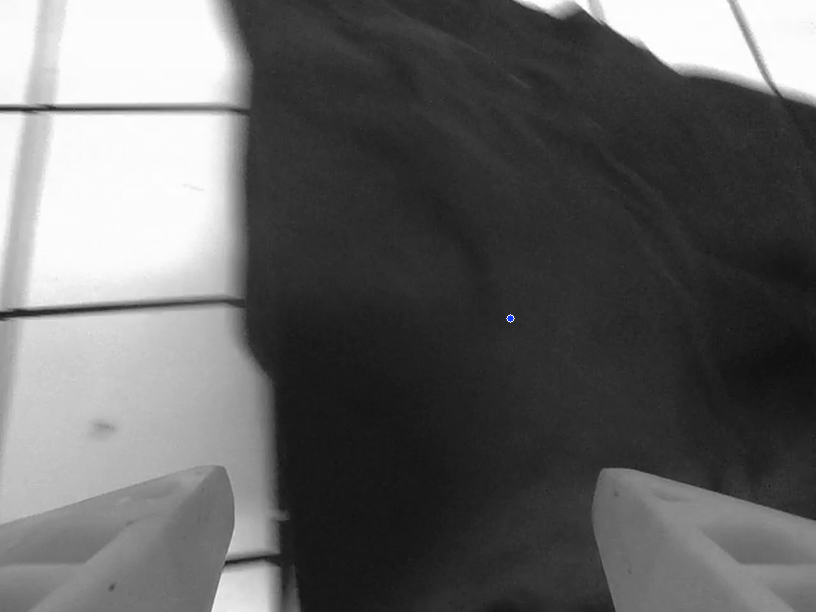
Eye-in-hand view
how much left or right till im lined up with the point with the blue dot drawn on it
4.3 cm right.
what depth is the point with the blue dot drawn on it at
21.9 cm.
